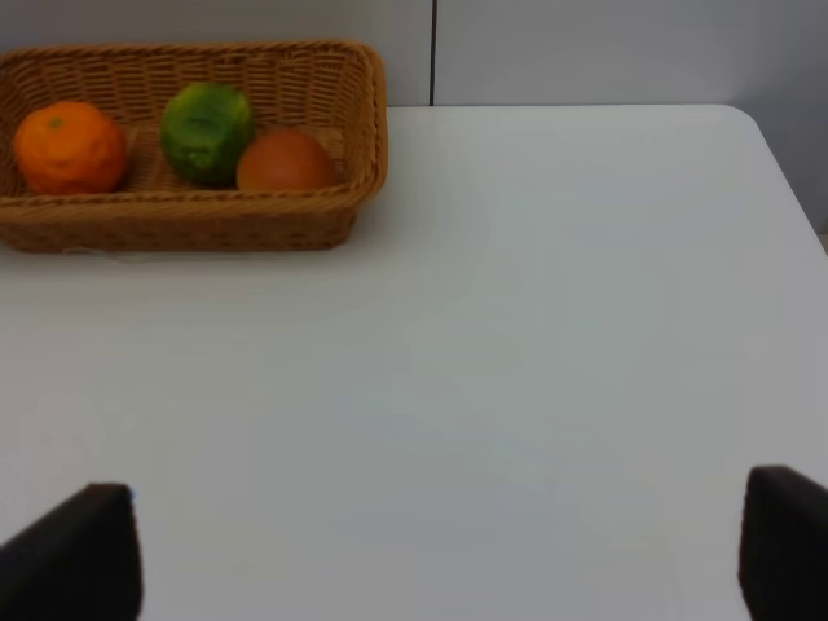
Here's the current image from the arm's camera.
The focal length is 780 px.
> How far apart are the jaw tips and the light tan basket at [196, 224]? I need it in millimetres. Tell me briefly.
My estimate: 434 millimeters.
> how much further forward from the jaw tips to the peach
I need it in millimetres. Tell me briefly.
About 433 millimeters along the axis.
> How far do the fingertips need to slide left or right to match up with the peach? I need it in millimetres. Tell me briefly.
It's 88 millimeters left.
